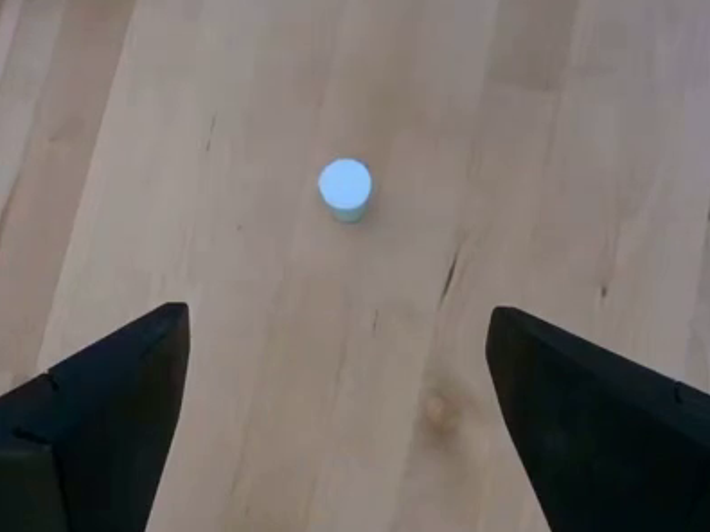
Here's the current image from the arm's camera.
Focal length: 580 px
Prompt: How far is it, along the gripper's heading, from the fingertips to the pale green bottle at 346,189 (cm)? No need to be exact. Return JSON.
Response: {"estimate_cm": 19}

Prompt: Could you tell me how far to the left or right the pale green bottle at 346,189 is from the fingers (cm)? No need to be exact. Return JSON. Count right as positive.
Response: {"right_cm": 2}

